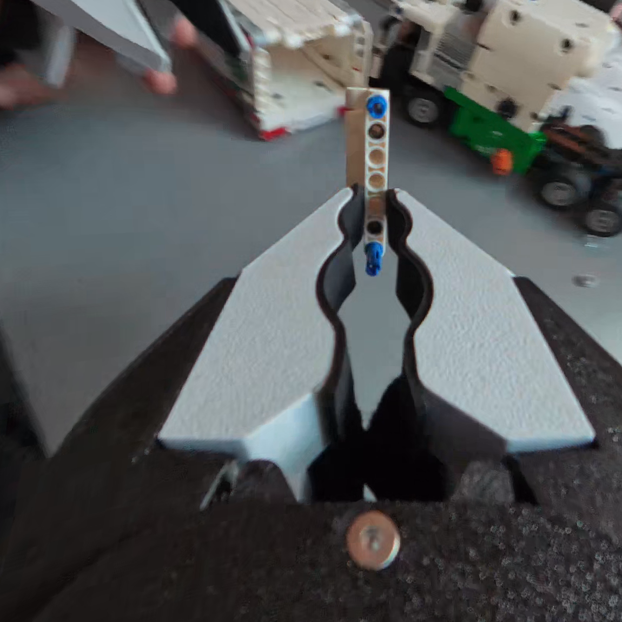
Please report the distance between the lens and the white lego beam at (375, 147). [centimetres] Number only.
13.0
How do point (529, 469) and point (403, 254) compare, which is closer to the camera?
point (529, 469)
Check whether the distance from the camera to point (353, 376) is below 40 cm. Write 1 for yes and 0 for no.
1
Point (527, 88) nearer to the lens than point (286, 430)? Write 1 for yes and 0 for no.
0
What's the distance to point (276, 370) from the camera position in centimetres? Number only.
7.9
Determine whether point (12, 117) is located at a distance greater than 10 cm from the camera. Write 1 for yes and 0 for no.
1
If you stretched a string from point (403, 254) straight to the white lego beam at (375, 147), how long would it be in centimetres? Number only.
4.8
